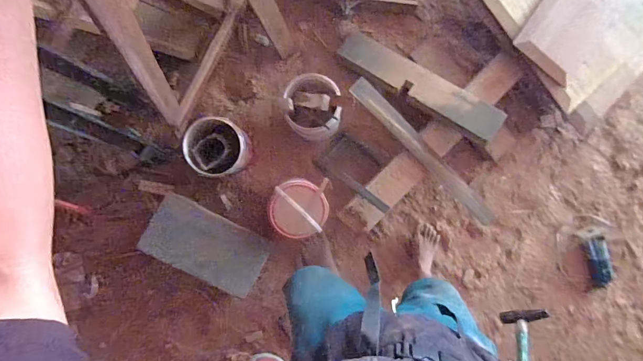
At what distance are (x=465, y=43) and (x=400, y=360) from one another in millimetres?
1159

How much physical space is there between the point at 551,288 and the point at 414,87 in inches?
35.19

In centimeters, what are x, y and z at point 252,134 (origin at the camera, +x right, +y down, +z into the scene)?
(-23.6, -15.9, 129.4)

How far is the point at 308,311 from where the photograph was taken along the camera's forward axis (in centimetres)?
71.1

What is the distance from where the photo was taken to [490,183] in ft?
4.340

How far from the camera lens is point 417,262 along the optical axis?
1187 mm

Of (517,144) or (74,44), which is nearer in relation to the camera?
(74,44)

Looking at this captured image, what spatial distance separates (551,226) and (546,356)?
46.8 centimetres

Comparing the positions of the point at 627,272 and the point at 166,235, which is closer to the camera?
the point at 166,235

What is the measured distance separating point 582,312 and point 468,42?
1061 millimetres

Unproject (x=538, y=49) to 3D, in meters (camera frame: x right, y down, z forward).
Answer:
(0.683, -0.411, 1.131)

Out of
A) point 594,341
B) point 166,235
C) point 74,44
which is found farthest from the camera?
point 594,341

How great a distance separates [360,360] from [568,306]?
129.7 cm

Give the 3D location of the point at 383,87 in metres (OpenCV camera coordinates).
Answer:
(0.212, -0.313, 1.243)

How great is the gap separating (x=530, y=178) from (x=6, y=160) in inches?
56.96

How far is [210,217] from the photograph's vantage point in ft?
3.862

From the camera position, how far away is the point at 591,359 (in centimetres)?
127.3

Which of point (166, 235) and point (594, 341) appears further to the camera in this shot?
point (594, 341)

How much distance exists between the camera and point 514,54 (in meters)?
1.165

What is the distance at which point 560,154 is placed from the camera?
1306 mm

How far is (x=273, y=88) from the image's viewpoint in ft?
4.211

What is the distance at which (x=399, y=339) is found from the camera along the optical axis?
44.2cm

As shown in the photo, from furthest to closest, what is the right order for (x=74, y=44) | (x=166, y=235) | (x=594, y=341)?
(x=594, y=341) → (x=166, y=235) → (x=74, y=44)
